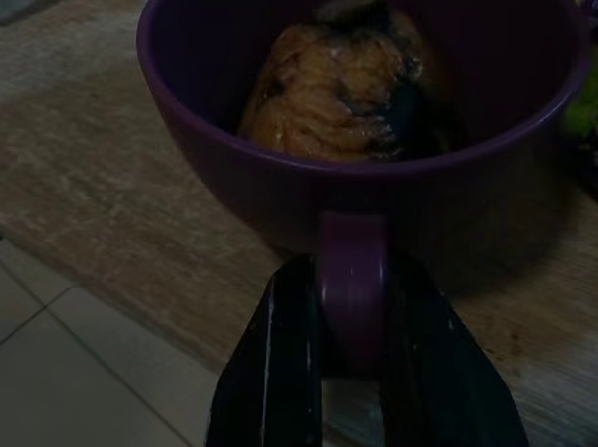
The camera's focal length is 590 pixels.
The handle at pixel column 354, row 244 is how far from the camera?
=> 9.5 cm.
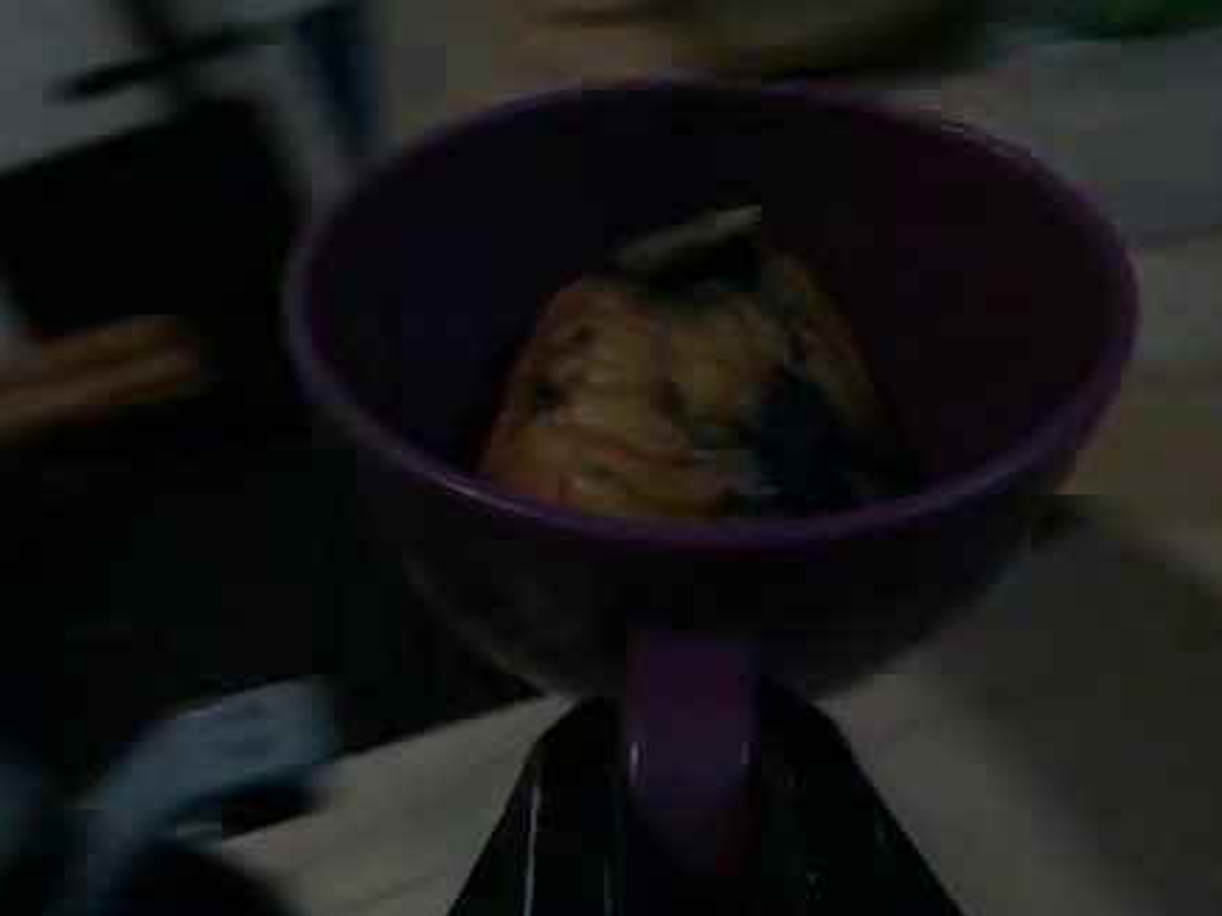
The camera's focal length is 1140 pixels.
The handle at pixel column 689, row 701 is how far from the camera?
=> 9.2 cm.
